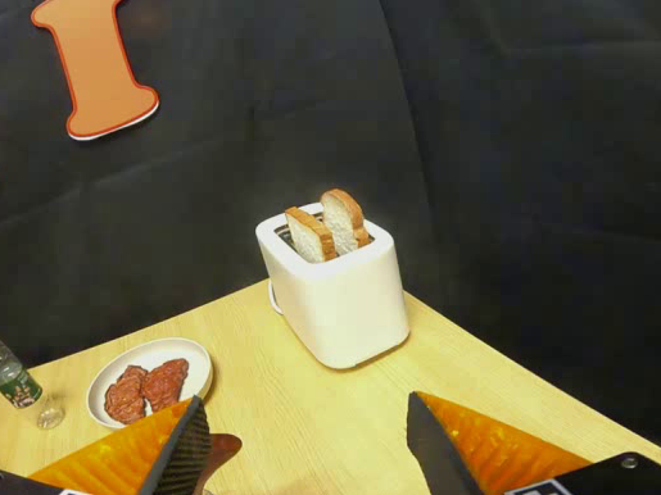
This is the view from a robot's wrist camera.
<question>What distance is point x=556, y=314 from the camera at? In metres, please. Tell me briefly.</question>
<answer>The camera is separated from point x=556, y=314 by 0.72 m.</answer>
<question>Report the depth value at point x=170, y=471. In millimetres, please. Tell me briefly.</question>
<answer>The distance from the camera to point x=170, y=471 is 96 mm.</answer>
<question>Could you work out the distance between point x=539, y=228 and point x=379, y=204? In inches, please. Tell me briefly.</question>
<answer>Measured point to point, point x=539, y=228 and point x=379, y=204 are 13 in apart.</answer>
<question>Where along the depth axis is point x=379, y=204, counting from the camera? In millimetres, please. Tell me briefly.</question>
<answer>The z-distance from the camera to point x=379, y=204 is 863 mm.</answer>
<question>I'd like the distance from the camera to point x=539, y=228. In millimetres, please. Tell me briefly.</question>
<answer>Along the camera's viewing axis, point x=539, y=228 is 678 mm out.</answer>
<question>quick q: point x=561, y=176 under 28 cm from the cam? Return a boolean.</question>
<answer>False</answer>
